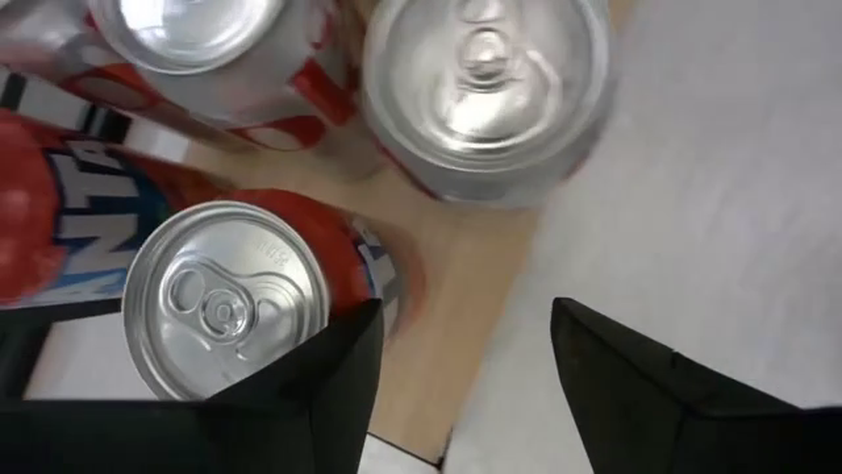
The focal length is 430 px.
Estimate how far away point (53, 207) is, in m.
0.126
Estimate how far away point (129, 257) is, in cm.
15.6
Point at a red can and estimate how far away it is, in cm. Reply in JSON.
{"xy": [230, 296], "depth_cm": 10.2}
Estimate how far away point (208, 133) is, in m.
0.206
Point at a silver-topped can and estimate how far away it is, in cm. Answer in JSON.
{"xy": [484, 91], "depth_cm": 9.5}
